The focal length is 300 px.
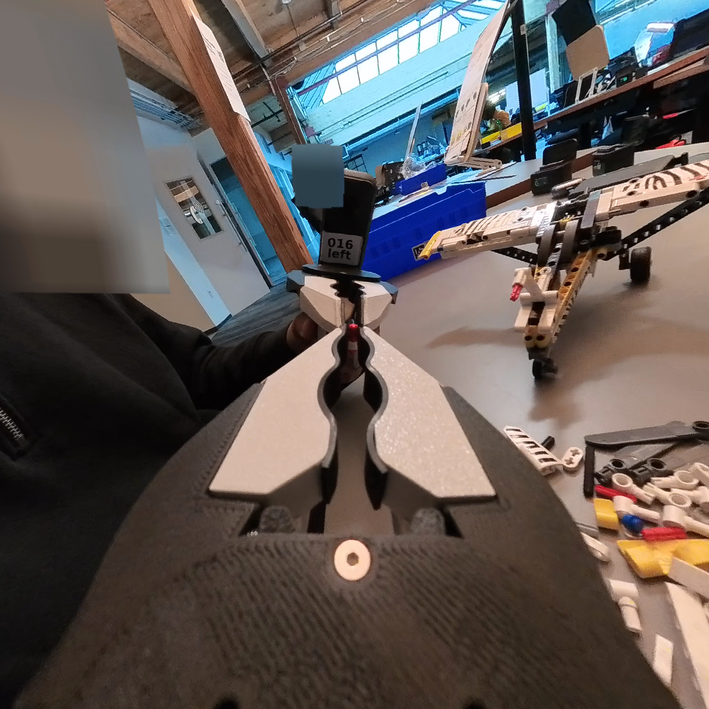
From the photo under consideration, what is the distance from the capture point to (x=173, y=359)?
0.394 meters

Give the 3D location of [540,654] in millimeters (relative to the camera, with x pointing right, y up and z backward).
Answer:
(25, -41, -41)

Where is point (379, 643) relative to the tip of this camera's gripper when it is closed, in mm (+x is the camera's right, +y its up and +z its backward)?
(3, -55, 111)

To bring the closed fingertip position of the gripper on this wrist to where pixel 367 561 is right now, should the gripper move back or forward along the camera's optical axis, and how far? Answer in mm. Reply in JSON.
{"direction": "back", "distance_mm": 102}

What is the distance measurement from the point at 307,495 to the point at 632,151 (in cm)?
86.8

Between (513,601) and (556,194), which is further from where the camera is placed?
(556,194)

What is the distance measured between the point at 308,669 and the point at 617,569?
161mm

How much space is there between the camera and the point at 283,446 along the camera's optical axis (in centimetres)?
7.4

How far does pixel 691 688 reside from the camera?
0.099m

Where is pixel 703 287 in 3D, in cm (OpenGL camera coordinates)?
(29.7, 5.7, -25.3)

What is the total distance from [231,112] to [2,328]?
78.60 inches

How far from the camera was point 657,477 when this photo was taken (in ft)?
0.489

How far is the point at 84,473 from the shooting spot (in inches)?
8.49

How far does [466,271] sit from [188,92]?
6.739 meters

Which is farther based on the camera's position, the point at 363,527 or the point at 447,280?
the point at 447,280

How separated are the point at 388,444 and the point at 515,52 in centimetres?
194.3

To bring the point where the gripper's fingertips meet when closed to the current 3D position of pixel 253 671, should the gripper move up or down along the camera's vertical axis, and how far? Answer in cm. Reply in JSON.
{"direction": "down", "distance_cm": 5.6}

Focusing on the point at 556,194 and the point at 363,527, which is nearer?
the point at 363,527

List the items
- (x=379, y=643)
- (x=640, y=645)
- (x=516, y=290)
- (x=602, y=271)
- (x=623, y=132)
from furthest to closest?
(x=623, y=132), (x=602, y=271), (x=516, y=290), (x=640, y=645), (x=379, y=643)

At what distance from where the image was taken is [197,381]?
1.310 feet

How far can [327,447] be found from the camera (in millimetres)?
74

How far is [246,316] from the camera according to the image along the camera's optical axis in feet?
14.092

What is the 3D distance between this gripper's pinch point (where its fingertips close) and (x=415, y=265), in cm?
51.5

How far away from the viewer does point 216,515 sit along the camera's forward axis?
0.196 ft

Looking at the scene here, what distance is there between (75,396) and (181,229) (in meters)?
4.873

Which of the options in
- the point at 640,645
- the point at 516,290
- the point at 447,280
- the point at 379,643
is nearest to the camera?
the point at 379,643

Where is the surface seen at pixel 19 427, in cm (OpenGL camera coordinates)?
(-22.3, -4.9, -19.8)
